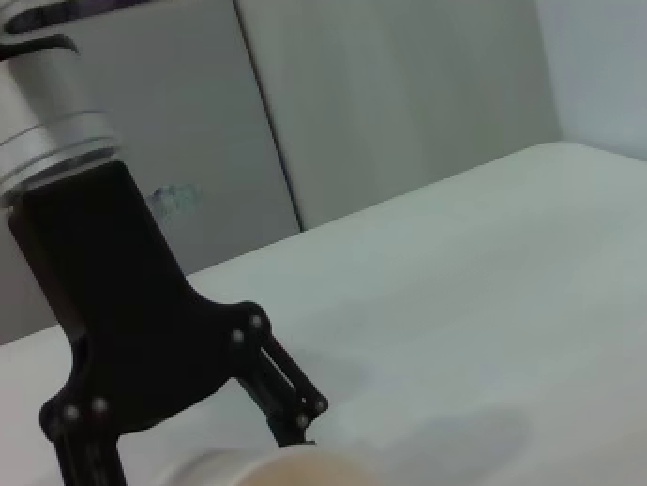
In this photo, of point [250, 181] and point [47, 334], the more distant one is point [250, 181].
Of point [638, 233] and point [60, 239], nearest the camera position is point [60, 239].
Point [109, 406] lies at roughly 15.9 inches from the camera.
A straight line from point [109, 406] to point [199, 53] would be 57.7 inches long.
